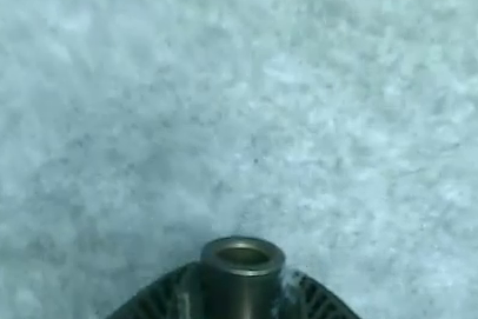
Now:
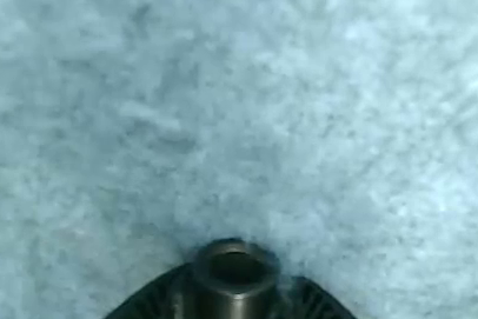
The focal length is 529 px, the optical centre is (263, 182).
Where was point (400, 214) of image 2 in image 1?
[421, 293]
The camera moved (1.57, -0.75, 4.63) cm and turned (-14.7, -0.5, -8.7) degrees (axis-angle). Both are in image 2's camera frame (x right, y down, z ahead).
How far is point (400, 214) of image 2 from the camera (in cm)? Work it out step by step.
In image 1: (421, 293)
Lens distortion: small
Corrected for the turn = (421, 293) rotated by (14.7, 0.5, 8.7) degrees = (414, 179)
Shift in y = 179 − 214 = -35 px
Pixels from centre = 179 − 182 = -3 px
Depth = (focal length × move down − pixels from centre × move ahead) ÷ shift = (529 × (-0.75) − (-3) × 4.63) ÷ (-35) = (-396.75 − (-13.89)) ÷ (-35) = -382.86 ÷ (-35) = 10.9 cm
